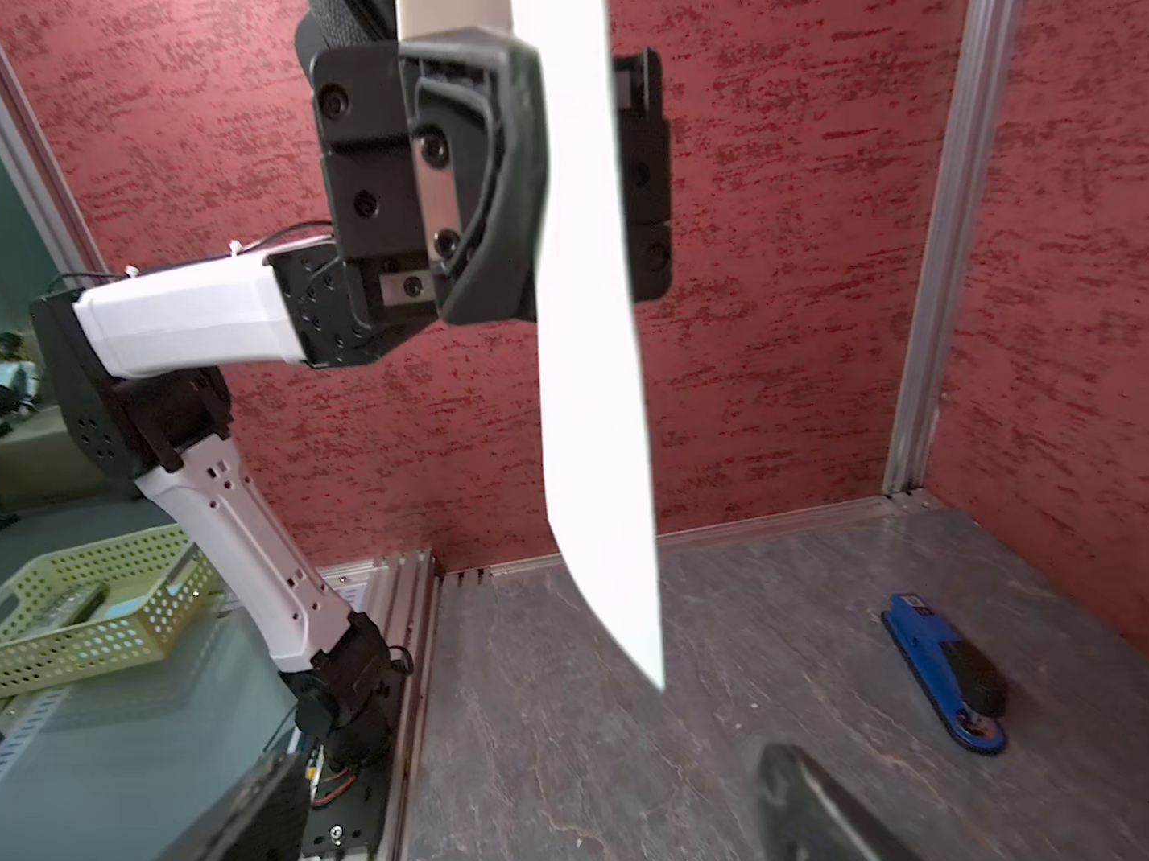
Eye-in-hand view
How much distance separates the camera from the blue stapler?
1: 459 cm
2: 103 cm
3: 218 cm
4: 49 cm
4

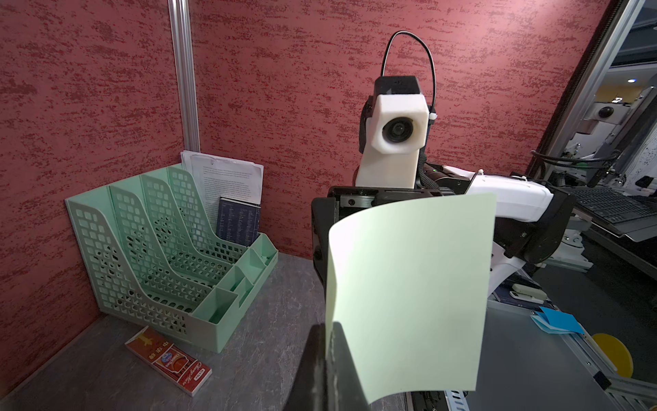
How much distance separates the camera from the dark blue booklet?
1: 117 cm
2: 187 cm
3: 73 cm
3

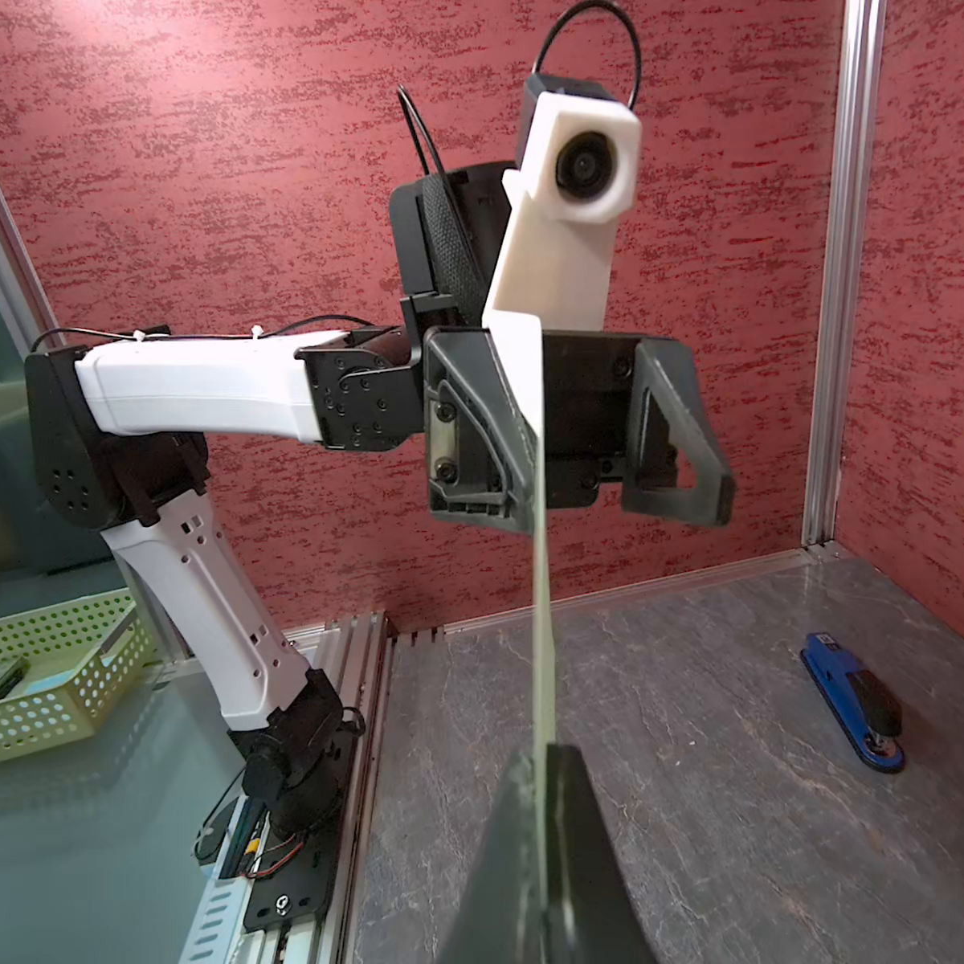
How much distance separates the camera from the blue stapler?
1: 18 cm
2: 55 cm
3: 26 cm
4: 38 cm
2

